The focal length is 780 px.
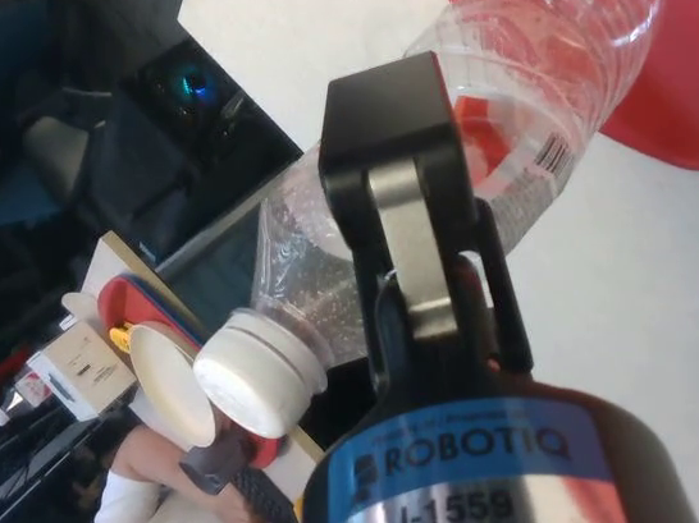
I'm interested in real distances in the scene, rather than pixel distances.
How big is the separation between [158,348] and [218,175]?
40.6 cm

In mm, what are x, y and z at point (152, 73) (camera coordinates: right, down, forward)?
(-358, -343, 1429)

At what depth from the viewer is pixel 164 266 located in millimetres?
1523

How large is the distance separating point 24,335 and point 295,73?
2.35 metres

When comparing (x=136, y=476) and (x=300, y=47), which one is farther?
(x=136, y=476)

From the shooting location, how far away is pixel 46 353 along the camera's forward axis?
1322 mm

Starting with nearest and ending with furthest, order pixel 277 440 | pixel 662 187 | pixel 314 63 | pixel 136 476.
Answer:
pixel 662 187, pixel 314 63, pixel 277 440, pixel 136 476

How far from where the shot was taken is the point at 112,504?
1705mm

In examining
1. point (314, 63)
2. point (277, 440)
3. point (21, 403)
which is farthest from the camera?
point (21, 403)

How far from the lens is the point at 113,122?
147.6 centimetres

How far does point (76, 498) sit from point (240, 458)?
138.31 inches

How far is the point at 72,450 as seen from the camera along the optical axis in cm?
431.6

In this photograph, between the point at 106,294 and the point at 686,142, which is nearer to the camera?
the point at 686,142

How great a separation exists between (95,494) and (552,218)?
4390 mm

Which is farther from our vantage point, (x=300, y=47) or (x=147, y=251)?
(x=147, y=251)

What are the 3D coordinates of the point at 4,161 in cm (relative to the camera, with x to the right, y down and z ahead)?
(-84.1, -24.3, 190.1)

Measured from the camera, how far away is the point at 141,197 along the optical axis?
158.8 cm

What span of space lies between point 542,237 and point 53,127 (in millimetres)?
1821

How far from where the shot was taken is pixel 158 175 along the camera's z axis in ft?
4.89

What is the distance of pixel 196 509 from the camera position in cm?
175.1

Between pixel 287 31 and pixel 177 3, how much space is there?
1524 mm

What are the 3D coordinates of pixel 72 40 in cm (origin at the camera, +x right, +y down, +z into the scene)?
(-82.7, -66.0, 234.1)

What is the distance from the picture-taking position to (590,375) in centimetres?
59.0
